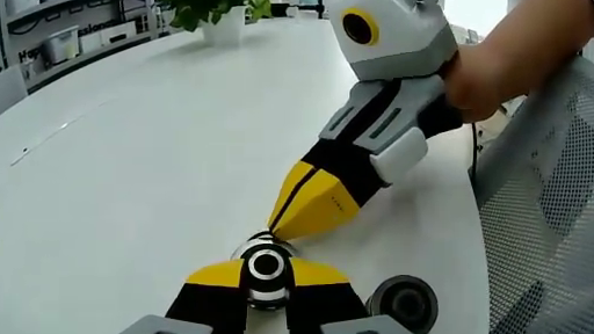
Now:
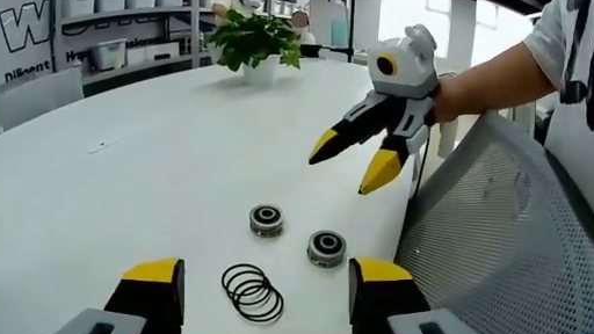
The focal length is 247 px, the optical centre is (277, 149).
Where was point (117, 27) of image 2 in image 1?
[68, 15]
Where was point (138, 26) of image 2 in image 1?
[90, 10]
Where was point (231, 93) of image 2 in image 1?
[190, 58]
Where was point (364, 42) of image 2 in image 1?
[331, 2]
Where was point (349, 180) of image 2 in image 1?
hidden
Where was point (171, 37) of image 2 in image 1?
[126, 17]
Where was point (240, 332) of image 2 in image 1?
out of view
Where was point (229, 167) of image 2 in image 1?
[184, 161]
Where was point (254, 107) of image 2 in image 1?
[219, 68]
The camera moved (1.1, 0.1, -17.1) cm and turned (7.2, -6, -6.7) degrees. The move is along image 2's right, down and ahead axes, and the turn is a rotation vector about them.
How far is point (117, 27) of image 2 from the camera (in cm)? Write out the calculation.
Match in image 1: (68, 15)
Lens distortion: too large to triangulate
Estimated depth ≈ 200.9 cm
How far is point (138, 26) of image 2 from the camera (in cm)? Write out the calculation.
Match in image 1: (90, 10)
Lens distortion: too large to triangulate
Estimated depth ≈ 222.3 cm
